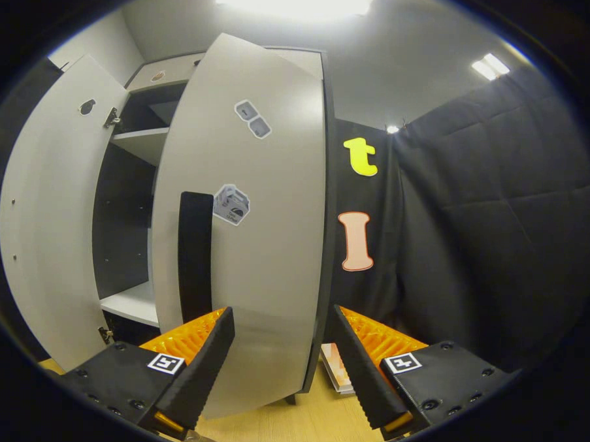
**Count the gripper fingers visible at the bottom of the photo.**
Two fingers

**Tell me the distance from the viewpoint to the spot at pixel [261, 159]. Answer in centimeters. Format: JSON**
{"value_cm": 32.5}

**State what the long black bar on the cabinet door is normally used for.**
Pulling the door open

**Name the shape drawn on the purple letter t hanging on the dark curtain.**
The letter t is not purple; it is bright yellow-green.

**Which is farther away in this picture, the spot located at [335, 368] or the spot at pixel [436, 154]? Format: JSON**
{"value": "spot at pixel [436, 154]"}

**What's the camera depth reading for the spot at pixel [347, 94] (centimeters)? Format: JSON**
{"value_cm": 116.8}

